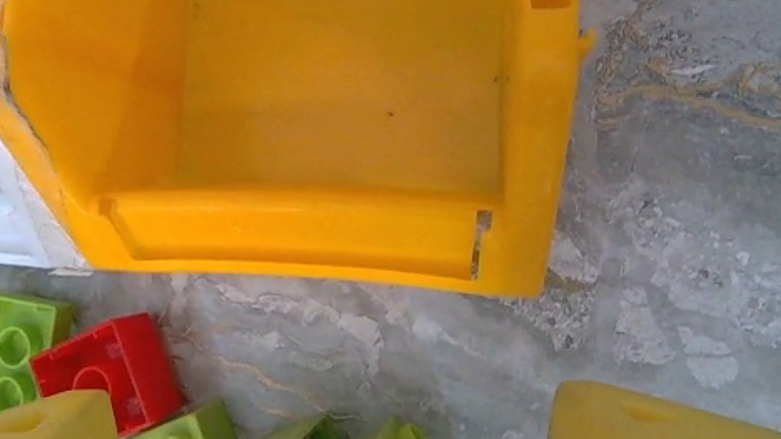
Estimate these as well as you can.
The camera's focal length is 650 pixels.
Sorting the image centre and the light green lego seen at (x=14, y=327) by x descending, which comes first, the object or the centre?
the centre
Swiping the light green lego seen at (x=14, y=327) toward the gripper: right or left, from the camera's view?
right
